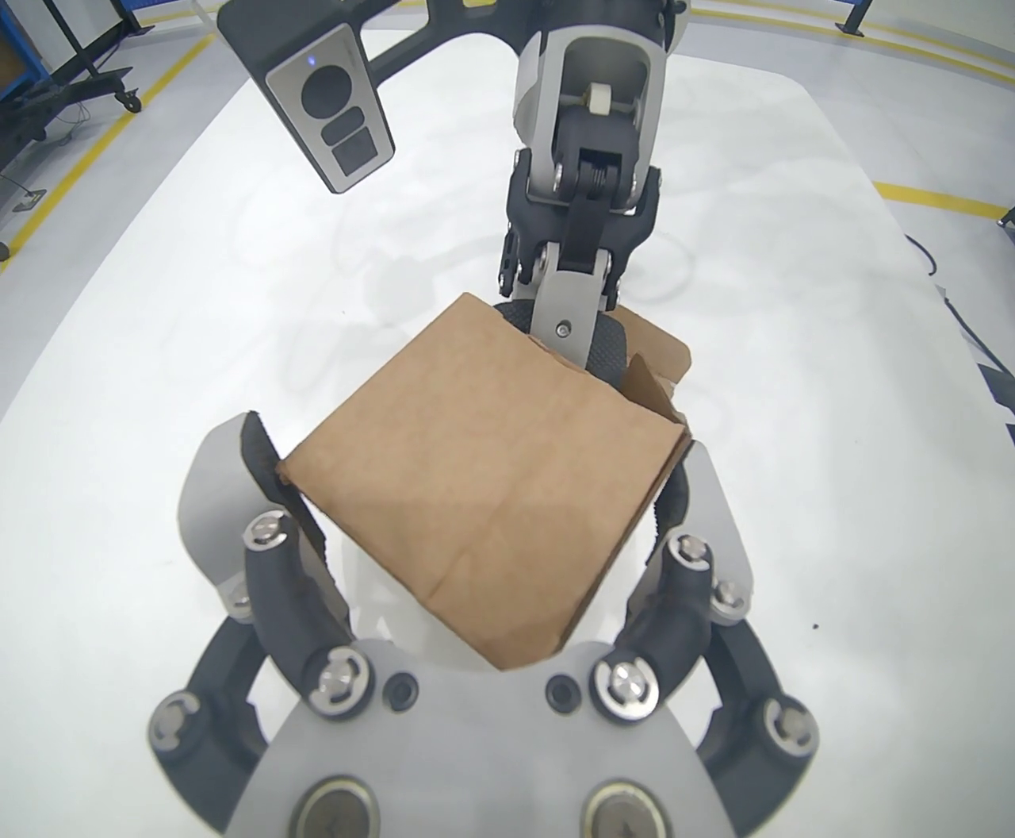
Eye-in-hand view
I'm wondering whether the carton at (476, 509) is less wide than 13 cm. Yes.
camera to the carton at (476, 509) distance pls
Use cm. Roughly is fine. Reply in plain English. The carton at (476, 509) appears at a camera distance of 9 cm.
